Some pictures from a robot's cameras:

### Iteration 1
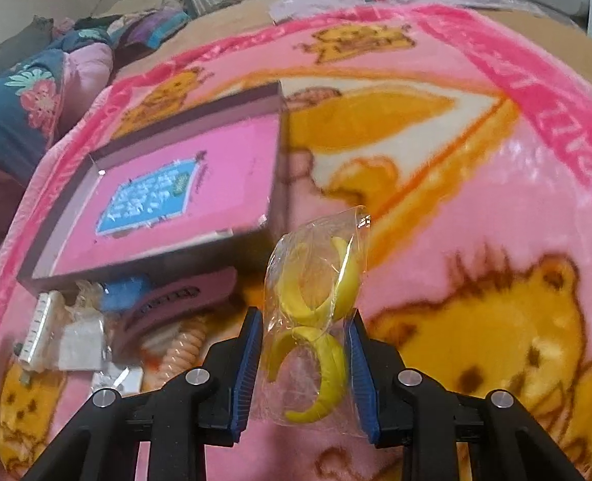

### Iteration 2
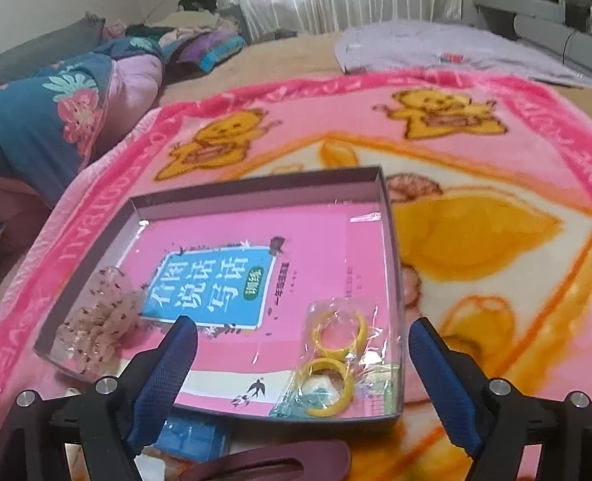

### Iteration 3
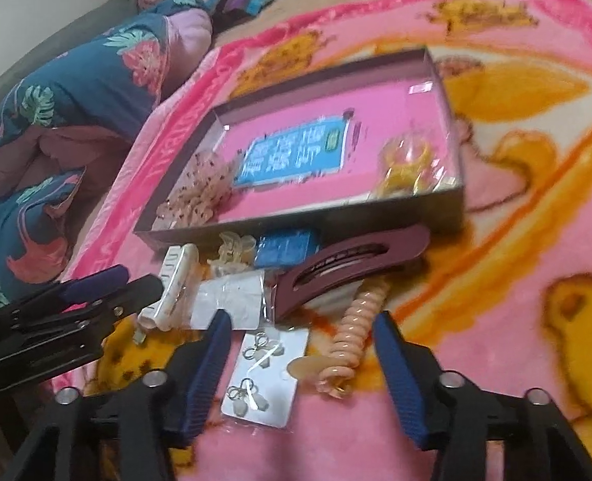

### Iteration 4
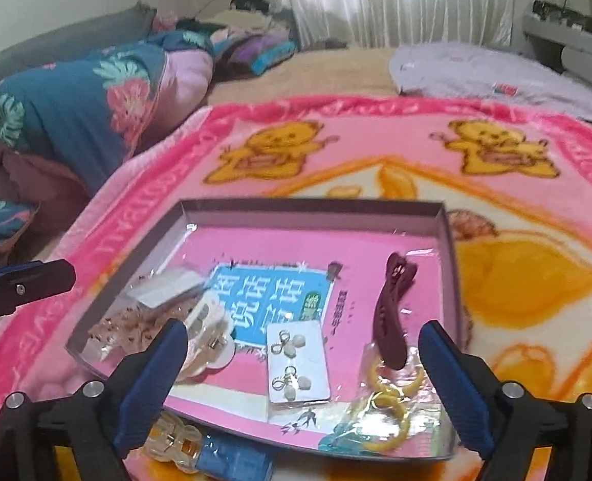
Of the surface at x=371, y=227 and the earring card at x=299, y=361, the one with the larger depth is the surface at x=371, y=227.
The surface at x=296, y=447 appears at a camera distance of 5 inches.
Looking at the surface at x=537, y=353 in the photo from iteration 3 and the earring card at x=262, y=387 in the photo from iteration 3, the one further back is the earring card at x=262, y=387 in the photo from iteration 3.
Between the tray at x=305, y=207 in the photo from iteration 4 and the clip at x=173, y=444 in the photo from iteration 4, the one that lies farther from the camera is the tray.
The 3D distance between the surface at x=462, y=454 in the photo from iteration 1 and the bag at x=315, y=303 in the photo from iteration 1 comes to 4 inches.
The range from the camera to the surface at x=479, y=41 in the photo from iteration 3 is 12 inches.
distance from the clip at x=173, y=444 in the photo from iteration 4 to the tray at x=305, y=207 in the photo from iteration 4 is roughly 10 inches
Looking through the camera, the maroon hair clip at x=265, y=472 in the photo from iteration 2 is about 5 inches away.
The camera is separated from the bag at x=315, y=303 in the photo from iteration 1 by 4 inches.
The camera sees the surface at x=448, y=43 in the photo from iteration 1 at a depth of 15 inches.
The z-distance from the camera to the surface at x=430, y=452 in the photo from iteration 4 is 6 inches.
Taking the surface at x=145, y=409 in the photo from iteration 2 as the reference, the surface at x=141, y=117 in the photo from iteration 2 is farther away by 28 inches.
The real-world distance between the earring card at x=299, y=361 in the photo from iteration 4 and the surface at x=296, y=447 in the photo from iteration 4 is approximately 3 inches.
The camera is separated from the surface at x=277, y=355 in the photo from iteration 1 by 4 inches.
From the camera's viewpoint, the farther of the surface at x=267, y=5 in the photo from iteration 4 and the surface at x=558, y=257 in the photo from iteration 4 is the surface at x=267, y=5 in the photo from iteration 4.
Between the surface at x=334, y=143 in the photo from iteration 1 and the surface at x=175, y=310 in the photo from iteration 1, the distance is 8 inches.
